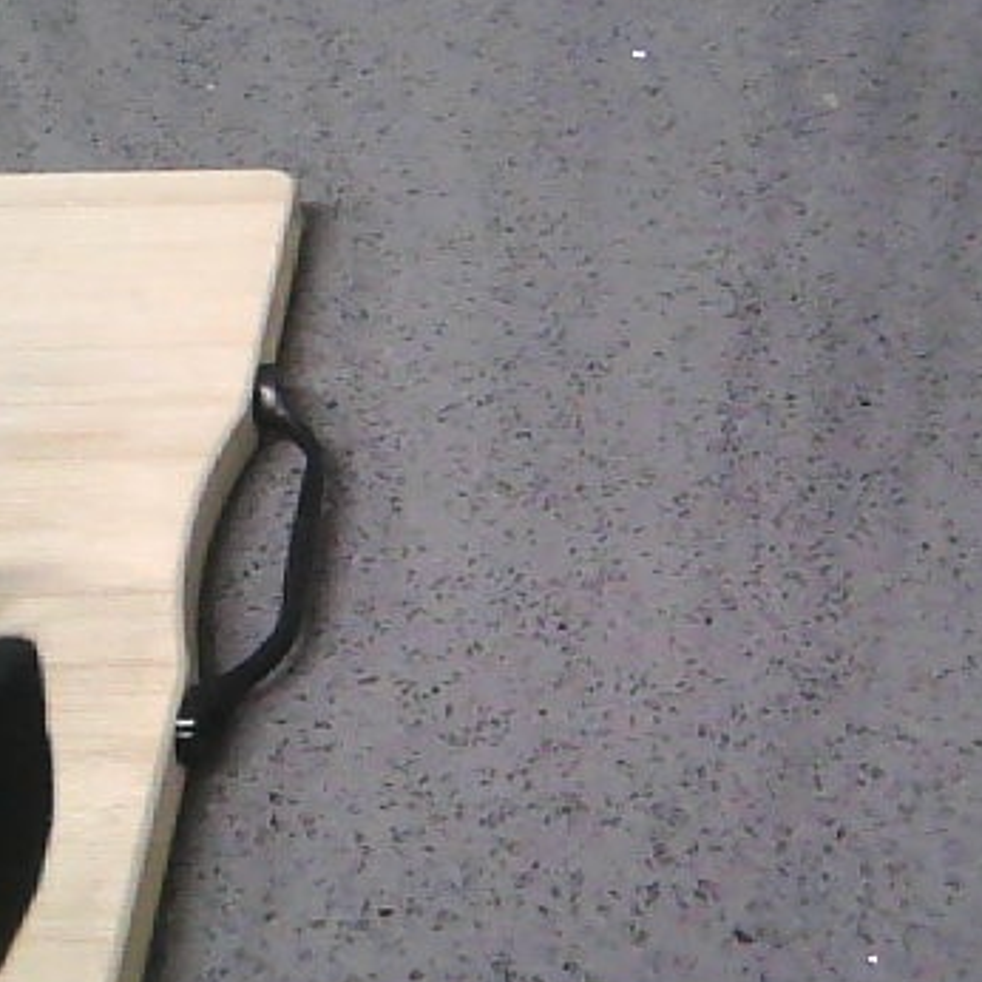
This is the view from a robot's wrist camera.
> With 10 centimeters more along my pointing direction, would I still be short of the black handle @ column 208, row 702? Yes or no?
Yes
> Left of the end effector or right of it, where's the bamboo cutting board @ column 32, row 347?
left
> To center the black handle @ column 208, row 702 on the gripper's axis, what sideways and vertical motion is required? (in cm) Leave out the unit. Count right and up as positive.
(-8.3, -10.8)
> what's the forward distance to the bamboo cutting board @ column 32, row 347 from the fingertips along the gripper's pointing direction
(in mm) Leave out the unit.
258
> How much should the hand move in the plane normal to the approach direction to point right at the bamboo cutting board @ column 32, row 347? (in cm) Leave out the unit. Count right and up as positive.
(-14.9, -6.0)
